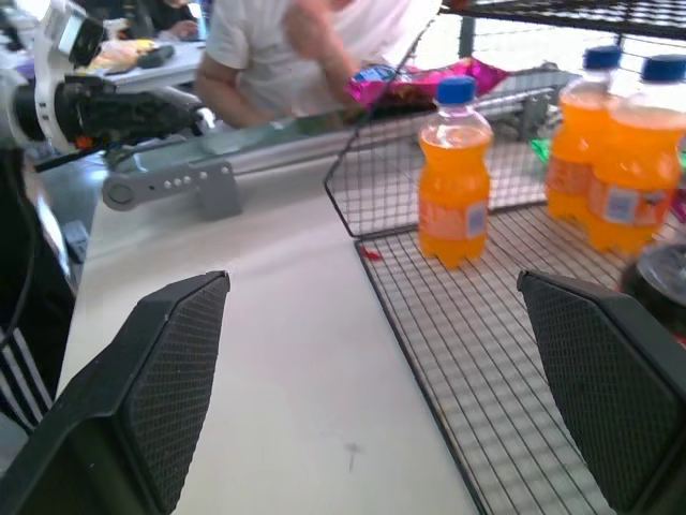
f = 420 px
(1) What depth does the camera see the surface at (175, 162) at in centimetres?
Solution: 47.0 cm
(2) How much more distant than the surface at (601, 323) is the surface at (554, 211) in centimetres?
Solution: 35.5 cm
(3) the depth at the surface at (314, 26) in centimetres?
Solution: 76.4 cm
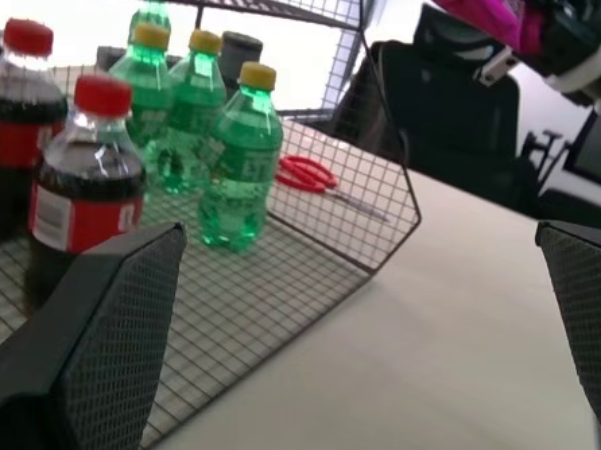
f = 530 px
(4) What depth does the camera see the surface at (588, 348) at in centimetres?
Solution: 8.6 cm
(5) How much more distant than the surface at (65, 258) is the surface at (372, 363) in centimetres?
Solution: 9.3 cm
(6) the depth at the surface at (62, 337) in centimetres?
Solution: 6.3 cm
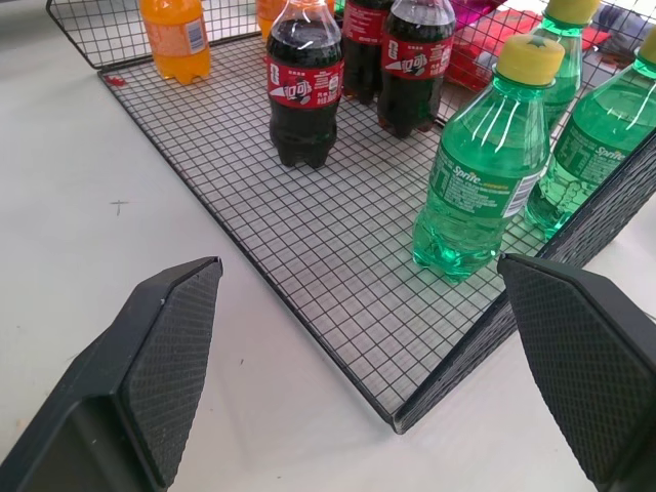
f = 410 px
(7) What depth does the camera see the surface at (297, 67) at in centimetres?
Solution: 29.7 cm
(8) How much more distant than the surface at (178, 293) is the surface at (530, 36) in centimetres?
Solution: 12.9 cm
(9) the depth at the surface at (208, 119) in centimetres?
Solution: 41.5 cm
